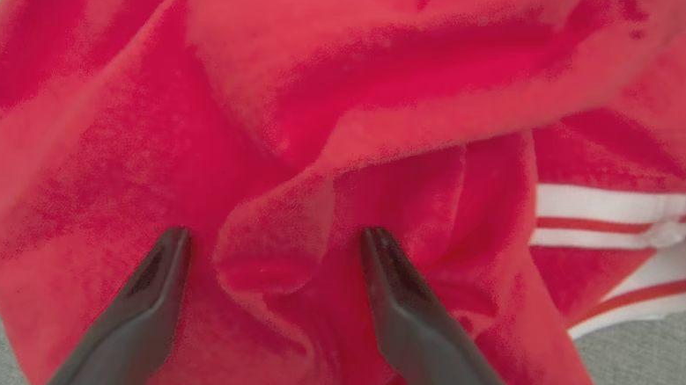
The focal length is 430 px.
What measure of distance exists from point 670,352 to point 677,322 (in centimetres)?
1.1

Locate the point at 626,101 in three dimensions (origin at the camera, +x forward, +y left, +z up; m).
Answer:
(0.129, -0.074, 0.024)

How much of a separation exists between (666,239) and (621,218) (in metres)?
0.010

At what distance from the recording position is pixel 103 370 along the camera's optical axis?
6.1 centimetres

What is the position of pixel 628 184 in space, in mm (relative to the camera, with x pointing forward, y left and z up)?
(122, -71, 2)

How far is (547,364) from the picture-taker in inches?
3.80

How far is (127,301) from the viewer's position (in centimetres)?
7.4

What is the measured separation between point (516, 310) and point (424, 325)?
0.103 feet

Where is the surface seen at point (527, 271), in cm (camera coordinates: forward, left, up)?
(10.4, -4.1, -1.8)

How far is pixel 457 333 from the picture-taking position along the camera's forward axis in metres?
0.078

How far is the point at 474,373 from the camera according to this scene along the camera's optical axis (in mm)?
71

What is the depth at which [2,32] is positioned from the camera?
115mm

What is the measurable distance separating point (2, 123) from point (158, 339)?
0.104 meters

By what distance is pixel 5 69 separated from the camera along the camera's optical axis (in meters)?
0.121

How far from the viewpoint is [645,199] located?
0.390 feet

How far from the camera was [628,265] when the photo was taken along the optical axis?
11.8 centimetres

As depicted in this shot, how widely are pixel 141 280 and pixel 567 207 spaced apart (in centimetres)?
10.5

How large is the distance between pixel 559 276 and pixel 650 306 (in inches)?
1.18
